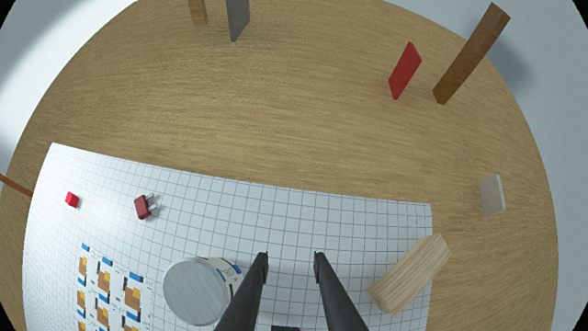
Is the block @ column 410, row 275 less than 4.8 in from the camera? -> no
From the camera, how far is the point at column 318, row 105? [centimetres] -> 133.8 cm
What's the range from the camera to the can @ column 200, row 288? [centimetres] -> 15.2 cm
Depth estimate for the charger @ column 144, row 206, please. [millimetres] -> 266 mm
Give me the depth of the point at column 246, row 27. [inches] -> 69.9 in
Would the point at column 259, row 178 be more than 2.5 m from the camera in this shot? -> no
